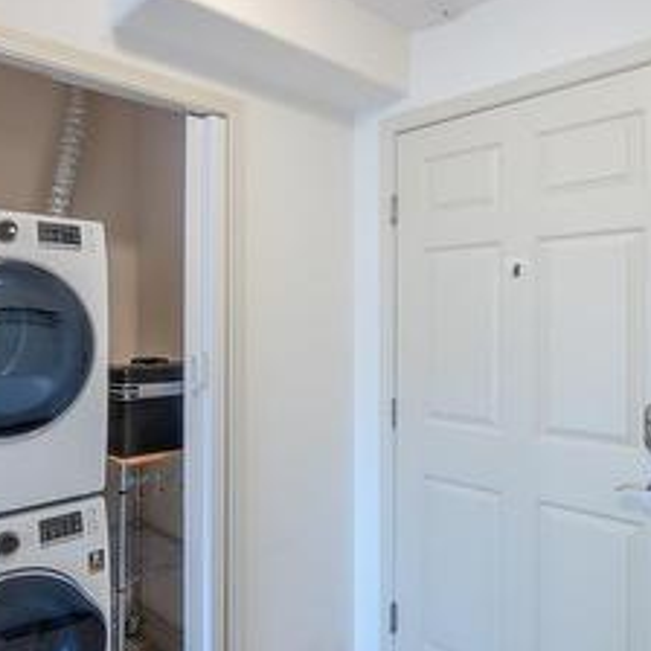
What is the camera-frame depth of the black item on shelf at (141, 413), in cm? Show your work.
Opposite edges: (145, 357), (145, 454)
Actual span across the line of sight ≈ 35.2 cm
Span in the image = 454 - 357 = 97 px
Focal length ≈ 600 px
Distance from the camera = focal length · actual span / span in the image = 600 · 35.2 / 97 = 217.7 cm
